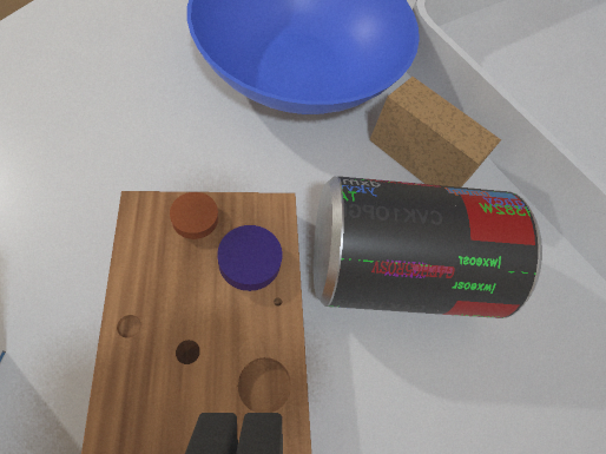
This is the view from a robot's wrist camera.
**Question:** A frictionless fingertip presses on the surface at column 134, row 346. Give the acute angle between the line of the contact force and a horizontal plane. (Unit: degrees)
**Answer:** 90°

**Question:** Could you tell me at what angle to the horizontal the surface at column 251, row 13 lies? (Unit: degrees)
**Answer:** 41°

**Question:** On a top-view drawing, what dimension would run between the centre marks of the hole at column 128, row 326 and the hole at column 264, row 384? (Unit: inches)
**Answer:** 3 inches

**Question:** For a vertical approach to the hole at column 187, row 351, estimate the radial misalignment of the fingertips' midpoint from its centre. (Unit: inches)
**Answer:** 2 inches

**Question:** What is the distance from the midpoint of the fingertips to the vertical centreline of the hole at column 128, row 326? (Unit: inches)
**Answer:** 3 inches

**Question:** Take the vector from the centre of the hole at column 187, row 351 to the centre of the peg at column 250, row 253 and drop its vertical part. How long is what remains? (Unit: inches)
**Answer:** 2 inches

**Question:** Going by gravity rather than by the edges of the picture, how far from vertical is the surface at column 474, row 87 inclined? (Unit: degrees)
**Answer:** 0°

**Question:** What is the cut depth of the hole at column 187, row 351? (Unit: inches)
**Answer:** 1 inch

